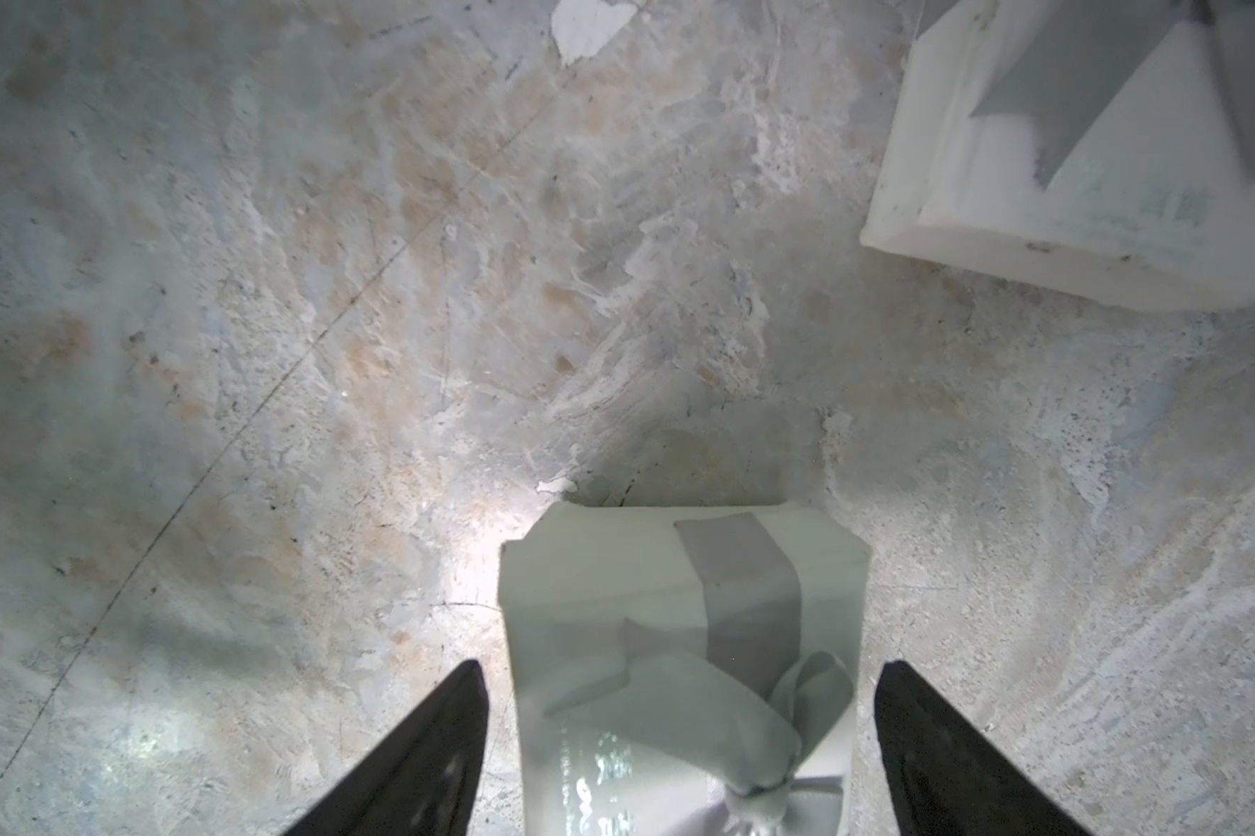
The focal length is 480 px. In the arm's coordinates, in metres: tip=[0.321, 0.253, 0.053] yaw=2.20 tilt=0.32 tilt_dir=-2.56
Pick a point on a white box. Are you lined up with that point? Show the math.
White box: pixel (1150, 227)
Spot straight below the gripper: (677, 690)
Offset right in the image ≈ 0.094 m
Offset up in the image ≈ 0.086 m
Image right, in the arm's axes = (cos(yaw), sin(yaw)) = (cos(2.20), sin(2.20)) = (-0.589, 0.808)
Image up, in the arm's axes = (-sin(yaw), cos(yaw)) = (-0.808, -0.589)
Move = offset right × image right + offset up × image up = 0.094 × (-0.589, 0.808) + 0.086 × (-0.808, -0.589) = (-0.125, 0.025) m
Target = tip + move = (0.321, 0.253) + (-0.125, 0.025) = (0.196, 0.278) m
Distance to move = √((-0.125)² + 0.025²) = 0.127 m
Lined up (within 0.02 m)? 0.127 ≥ 0.02, so no
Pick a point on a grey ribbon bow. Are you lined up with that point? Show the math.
Grey ribbon bow: pixel (1074, 68)
Spot straight below the gripper: (677, 690)
Offset right in the image ≈ 0.075 m
Offset up in the image ≈ 0.113 m
Image right, in the arm's axes = (cos(yaw), sin(yaw)) = (cos(2.20), sin(2.20)) = (-0.589, 0.808)
Image up, in the arm's axes = (-sin(yaw), cos(yaw)) = (-0.808, -0.589)
Move = offset right × image right + offset up × image up = 0.075 × (-0.589, 0.808) + 0.113 × (-0.808, -0.589) = (-0.135, -0.006) m
Target = tip + move = (0.321, 0.253) + (-0.135, -0.006) = (0.186, 0.247) m
Distance to move = √((-0.135)² + (-0.006)²) = 0.135 m
Lined up (within 0.02 m)? 0.135 ≥ 0.02, so no
